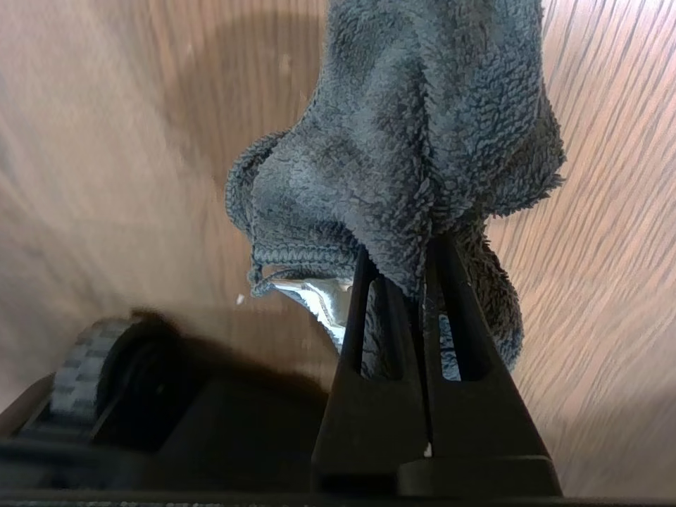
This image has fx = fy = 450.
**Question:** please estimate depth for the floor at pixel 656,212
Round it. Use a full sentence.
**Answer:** The estimated depth of the floor at pixel 656,212 from the camera is 0.33m.

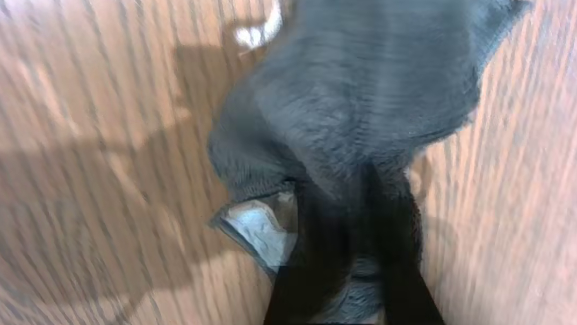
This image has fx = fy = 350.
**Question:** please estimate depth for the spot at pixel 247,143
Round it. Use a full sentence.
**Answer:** The estimated depth of the spot at pixel 247,143 from the camera is 0.13m.

